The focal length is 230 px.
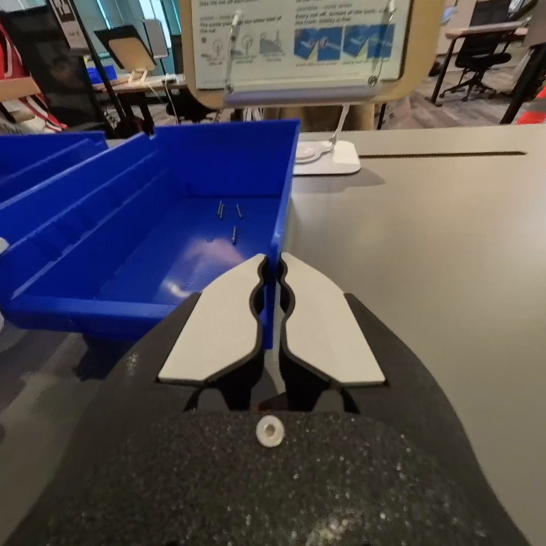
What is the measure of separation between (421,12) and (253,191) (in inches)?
11.68

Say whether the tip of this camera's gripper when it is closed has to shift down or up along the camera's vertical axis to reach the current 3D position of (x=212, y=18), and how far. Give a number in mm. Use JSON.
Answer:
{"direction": "up", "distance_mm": 338}

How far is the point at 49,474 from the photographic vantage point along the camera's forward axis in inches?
5.72

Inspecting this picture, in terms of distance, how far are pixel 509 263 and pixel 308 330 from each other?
283 millimetres

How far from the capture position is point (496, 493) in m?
0.12

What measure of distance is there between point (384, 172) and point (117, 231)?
1.375 ft

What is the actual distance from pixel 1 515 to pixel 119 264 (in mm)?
201

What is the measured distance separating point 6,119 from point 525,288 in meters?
1.12

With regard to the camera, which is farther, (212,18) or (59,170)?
(212,18)

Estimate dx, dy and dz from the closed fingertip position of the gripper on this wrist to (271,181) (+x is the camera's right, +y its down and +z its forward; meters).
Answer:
(-0.002, -0.131, 0.207)

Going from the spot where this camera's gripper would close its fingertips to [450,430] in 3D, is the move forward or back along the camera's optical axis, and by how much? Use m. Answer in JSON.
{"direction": "back", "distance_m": 0.090}

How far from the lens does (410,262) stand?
250mm

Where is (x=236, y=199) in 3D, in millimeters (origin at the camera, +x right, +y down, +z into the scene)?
(-59, -118, 368)

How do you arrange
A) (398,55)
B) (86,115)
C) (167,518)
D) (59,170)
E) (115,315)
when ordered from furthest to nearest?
(86,115) → (398,55) → (59,170) → (115,315) → (167,518)

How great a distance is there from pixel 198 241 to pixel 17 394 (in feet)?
0.68

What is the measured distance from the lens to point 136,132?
2.38 metres

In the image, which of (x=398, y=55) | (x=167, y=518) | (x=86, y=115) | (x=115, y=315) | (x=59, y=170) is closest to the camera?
(x=167, y=518)

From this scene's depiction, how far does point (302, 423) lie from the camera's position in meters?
0.05

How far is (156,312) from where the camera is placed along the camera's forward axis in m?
0.14

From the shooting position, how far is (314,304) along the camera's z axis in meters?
0.09

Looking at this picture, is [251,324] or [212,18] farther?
[212,18]

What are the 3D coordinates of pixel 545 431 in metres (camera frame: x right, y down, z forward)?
(0.168, 0.098, 0.142)

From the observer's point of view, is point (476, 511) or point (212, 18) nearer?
point (476, 511)

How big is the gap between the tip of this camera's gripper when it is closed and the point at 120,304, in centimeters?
10.3

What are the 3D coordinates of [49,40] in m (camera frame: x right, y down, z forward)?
(-1.000, -1.042, 1.026)

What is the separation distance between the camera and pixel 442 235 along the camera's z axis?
0.28 meters

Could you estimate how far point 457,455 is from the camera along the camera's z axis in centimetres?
4.9
